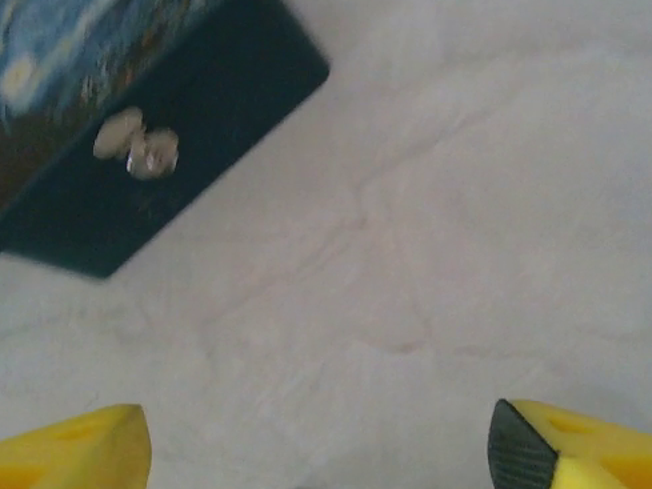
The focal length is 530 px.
claw alignment to the dark-blue swirly-print box at (91, 71)	89 mm left and 39 mm up.
vertical aim offset for the small metal clasp at (139, 148), gripper frame	8 mm up.
side offset from the fingertips to the small metal clasp at (139, 148)	73 mm left.
forward distance from the fingertips along the tool axis to the small metal clasp at (139, 148)	140 mm.
camera-to-dark-blue swirly-print box at (91, 71) distance	206 mm.
